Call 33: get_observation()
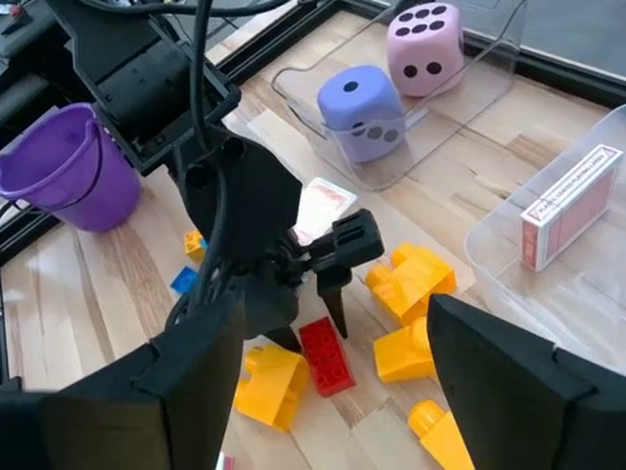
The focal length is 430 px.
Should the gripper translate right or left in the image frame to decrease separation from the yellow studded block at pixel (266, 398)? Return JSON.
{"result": "left"}

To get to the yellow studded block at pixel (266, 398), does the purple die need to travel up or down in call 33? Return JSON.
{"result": "down"}

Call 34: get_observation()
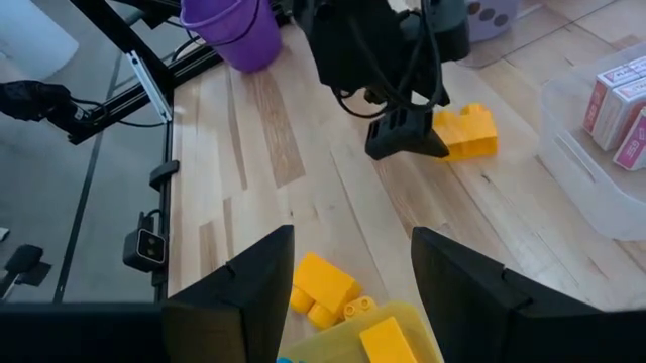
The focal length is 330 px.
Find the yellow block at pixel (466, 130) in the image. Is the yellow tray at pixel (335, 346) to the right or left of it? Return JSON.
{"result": "left"}

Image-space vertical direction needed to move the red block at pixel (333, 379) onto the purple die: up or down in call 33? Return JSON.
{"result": "up"}

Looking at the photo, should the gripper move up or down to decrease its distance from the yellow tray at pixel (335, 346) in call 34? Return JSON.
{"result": "down"}

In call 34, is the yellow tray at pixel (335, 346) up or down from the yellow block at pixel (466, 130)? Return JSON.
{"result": "down"}

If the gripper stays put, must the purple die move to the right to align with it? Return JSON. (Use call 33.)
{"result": false}

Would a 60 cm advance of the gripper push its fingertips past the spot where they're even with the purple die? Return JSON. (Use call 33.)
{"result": true}

